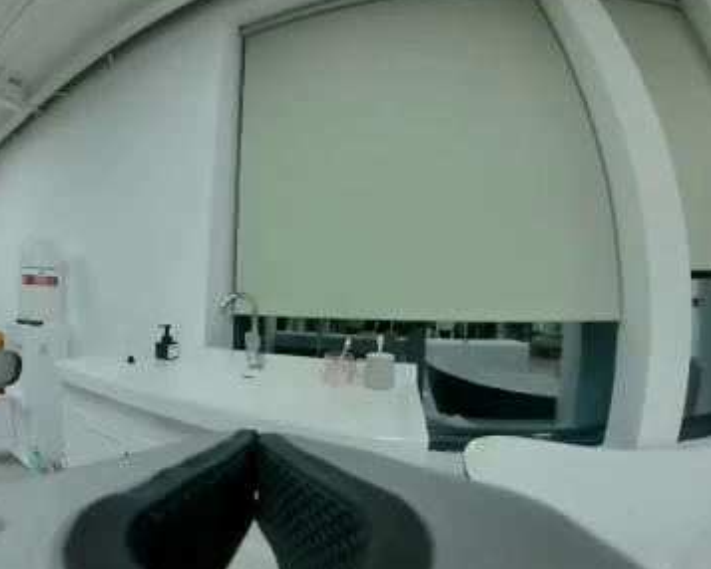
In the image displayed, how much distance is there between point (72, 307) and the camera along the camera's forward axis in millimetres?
1214

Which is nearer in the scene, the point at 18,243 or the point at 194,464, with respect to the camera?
the point at 194,464

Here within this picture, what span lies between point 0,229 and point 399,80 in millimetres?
3407

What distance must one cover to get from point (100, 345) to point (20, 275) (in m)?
0.636

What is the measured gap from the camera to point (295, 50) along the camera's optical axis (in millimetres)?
1329

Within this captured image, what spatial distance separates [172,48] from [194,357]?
1755 mm

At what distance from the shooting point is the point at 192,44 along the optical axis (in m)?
1.236

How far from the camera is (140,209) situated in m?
1.180

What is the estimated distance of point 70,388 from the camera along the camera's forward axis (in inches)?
23.77

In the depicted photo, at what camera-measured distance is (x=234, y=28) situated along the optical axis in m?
1.299

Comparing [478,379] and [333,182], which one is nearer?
[333,182]

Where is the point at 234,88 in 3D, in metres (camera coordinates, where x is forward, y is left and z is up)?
(1.298, 0.554, 1.022)

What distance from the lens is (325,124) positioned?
1273 millimetres

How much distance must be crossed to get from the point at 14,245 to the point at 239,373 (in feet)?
8.019

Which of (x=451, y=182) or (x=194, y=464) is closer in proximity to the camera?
(x=194, y=464)

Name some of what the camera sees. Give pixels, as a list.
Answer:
- toothbrush [345,349]

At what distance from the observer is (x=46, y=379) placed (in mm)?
988

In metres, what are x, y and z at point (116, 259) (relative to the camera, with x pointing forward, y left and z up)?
(1.181, 1.173, 0.134)
